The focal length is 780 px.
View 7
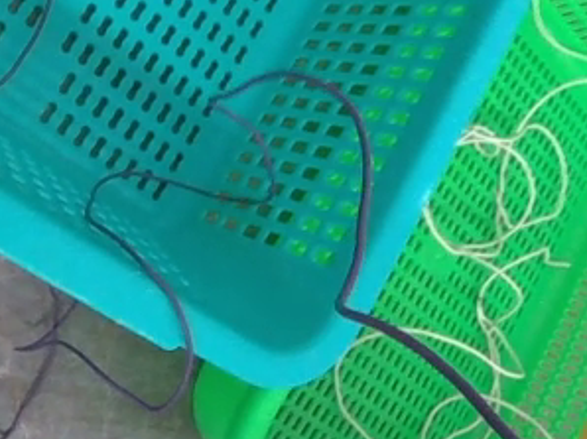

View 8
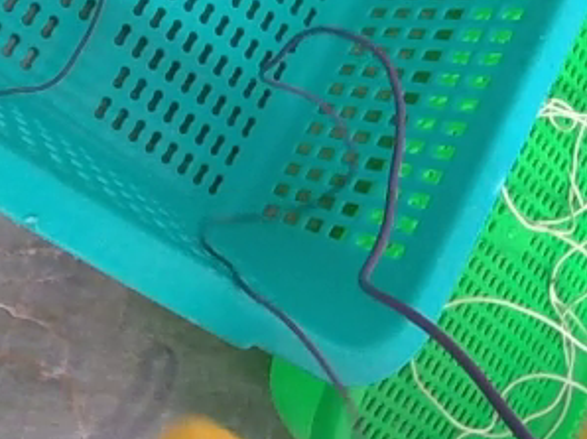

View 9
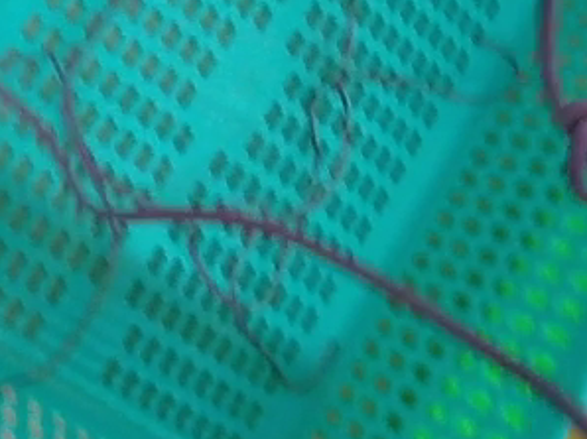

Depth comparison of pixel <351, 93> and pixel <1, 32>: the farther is pixel <351, 93>.
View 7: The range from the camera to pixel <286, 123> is 352 mm.
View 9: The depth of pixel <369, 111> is 340 mm.
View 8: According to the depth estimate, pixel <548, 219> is 466 mm from the camera.
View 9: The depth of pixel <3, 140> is 268 mm.
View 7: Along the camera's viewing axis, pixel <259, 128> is 356 mm out.
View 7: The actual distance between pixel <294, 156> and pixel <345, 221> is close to 48 mm.
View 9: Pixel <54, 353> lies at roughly 285 mm from the camera.
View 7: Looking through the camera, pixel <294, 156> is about 334 mm away.
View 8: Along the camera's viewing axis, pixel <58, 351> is 320 mm out.
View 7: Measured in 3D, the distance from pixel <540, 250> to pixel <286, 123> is 224 mm.
